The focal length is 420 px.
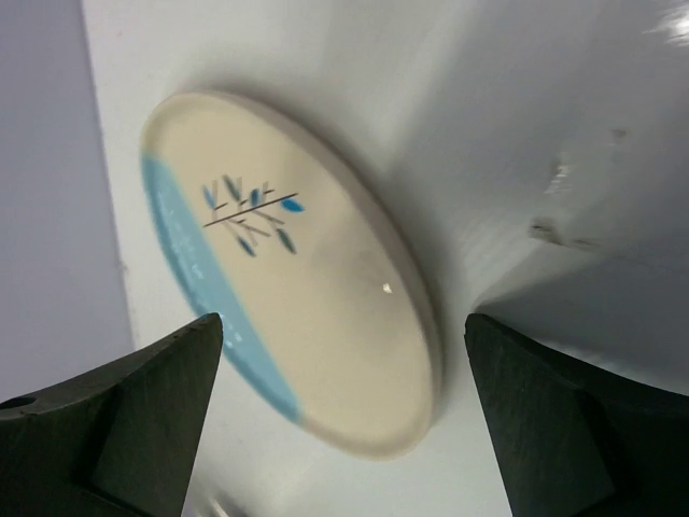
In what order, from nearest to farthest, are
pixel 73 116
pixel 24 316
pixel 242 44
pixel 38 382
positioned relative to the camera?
pixel 242 44 → pixel 73 116 → pixel 24 316 → pixel 38 382

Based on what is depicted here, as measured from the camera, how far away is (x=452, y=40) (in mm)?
107

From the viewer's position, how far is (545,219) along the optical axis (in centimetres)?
11.3

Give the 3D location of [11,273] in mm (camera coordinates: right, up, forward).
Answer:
(-271, -9, 335)

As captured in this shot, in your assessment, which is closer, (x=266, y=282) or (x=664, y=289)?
(x=664, y=289)

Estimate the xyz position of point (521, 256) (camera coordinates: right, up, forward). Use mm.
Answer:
(50, 1, 123)

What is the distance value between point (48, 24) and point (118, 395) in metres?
0.242

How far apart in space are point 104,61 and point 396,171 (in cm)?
20.1

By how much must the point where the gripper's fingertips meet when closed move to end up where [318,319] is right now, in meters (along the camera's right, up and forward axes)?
(-0.013, -0.004, 0.054)

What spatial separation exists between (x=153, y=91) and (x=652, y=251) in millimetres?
226

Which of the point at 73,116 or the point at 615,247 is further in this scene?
the point at 73,116

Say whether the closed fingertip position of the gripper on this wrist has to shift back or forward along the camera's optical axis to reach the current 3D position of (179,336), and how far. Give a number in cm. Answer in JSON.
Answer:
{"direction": "back", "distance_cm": 2.6}

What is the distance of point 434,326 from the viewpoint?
0.512 feet

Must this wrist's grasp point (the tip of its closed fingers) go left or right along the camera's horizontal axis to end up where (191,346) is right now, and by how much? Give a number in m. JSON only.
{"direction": "left", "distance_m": 0.044}

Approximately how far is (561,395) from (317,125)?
0.114m

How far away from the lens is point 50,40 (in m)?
0.233

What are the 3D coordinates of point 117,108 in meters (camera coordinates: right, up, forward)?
(-0.140, 0.092, 0.253)

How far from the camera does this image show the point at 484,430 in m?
0.170

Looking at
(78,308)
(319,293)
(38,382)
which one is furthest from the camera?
(38,382)

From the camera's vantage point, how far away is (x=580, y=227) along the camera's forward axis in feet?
0.355

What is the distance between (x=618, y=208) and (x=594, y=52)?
0.036 meters

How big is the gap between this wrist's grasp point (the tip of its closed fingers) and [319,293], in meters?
0.046

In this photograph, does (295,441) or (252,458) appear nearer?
(295,441)

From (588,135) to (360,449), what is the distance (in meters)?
0.197

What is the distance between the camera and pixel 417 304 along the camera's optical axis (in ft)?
0.487

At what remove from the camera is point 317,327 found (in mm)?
207

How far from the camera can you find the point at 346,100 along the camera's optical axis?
13.8 cm
